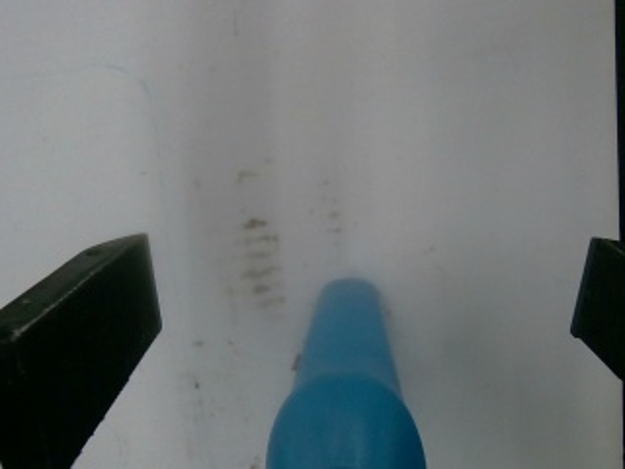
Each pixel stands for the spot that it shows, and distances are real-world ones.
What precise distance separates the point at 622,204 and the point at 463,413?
0.572 ft

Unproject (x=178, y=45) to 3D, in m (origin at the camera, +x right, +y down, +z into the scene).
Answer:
(-0.089, -0.126, 0.284)

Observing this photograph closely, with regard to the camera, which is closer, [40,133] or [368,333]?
[368,333]

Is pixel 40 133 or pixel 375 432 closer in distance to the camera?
pixel 375 432

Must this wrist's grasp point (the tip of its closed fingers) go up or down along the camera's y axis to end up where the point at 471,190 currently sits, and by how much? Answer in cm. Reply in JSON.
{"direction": "up", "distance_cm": 3.6}

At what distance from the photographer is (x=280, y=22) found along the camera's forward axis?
0.274 metres

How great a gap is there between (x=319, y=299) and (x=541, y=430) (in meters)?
0.180

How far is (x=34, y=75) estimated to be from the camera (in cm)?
29.6

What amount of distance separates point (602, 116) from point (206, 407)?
0.330 m

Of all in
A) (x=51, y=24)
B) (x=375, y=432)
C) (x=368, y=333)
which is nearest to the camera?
(x=375, y=432)

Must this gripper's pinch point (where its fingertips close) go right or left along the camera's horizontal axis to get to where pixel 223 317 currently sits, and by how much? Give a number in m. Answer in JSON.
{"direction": "left", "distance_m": 0.074}

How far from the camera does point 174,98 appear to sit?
28.8 cm

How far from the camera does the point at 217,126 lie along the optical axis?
0.286m

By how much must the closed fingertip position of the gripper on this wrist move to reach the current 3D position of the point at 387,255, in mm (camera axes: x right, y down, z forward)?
(38, 6, 170)

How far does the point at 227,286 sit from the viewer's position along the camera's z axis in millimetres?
296

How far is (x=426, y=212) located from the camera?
0.277 m

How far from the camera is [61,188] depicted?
11.90 inches

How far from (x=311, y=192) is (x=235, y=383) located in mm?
146

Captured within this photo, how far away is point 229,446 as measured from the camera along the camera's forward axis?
0.309 m

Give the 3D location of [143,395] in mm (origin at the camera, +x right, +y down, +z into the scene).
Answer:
(-123, 118, 312)

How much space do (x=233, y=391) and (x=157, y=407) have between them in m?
0.059

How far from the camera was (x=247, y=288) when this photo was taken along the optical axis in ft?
0.968

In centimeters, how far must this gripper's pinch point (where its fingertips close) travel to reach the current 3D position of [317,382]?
4.9

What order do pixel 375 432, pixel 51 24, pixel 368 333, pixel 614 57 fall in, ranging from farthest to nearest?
1. pixel 51 24
2. pixel 614 57
3. pixel 368 333
4. pixel 375 432

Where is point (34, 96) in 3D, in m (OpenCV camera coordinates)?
(-0.194, -0.096, 0.298)

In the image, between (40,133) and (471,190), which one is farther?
(40,133)

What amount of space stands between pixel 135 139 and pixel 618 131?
1.050ft
